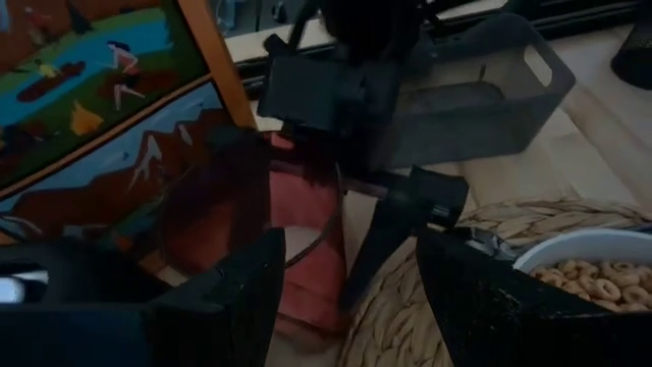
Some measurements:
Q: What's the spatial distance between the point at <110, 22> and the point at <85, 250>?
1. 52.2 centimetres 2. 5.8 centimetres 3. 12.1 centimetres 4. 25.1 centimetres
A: 3.
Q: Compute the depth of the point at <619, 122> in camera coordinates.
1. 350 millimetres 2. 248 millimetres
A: 1.
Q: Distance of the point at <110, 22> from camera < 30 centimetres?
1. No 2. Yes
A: 2.
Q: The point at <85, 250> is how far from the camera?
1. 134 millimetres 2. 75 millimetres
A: 1.
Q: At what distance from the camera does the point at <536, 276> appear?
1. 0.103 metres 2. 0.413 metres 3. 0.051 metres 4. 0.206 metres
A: 4.
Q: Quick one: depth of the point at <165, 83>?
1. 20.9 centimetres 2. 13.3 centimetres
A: 1.
